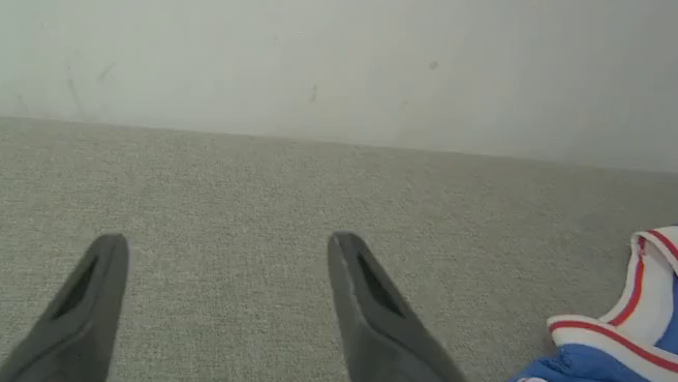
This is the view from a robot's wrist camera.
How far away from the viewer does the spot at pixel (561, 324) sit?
27.6 cm.
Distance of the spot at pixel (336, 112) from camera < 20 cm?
No.
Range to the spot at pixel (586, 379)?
25.5 cm.
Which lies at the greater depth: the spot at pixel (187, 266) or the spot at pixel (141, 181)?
The spot at pixel (141, 181).
